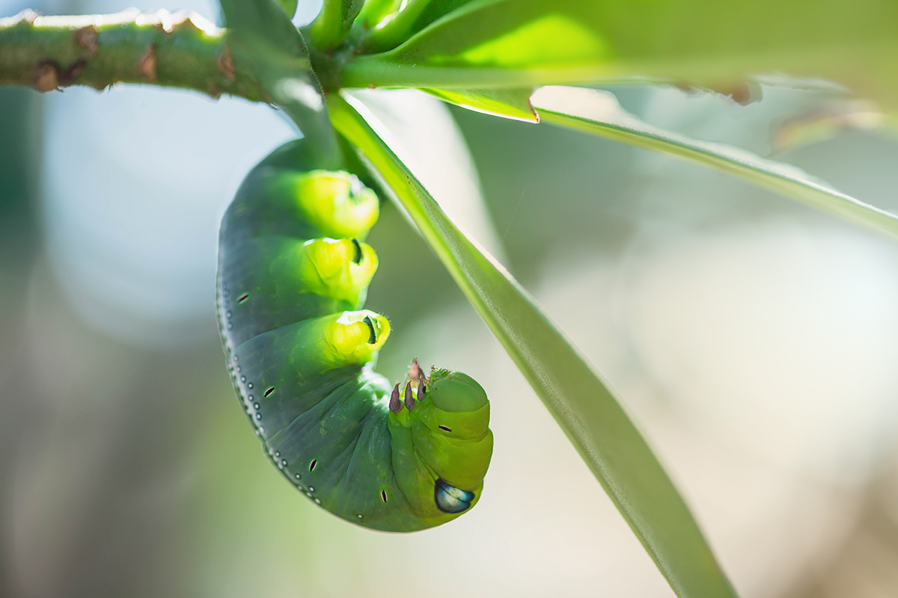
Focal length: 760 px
- In the actual world, point (345,466) is how far from the caterpillar at (337,355) (centimeters)? No need to be exact. Answer in JSON.
- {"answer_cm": 1}
- Please tell me the depth of the caterpillar at (337,355) as seen from the camera. Use centimeters. No need to be exact. Answer in JSON.
- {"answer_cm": 7}
- Depth of point (562,356) from the viewer (centimeters)? No need to be exact. Answer in JSON.
- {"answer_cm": 4}
- Estimate the true distance between point (766,52) and point (240,70). Use centimeters. No need to be exact. Answer in JSON.
- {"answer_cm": 3}
- Which one is less deep in the scene, point (240,70) or point (345,466)? Answer in JSON.
- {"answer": "point (240,70)"}
- Depth to point (766,52), please. Use centimeters. No need to be exact. Answer in JSON.
- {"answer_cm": 3}
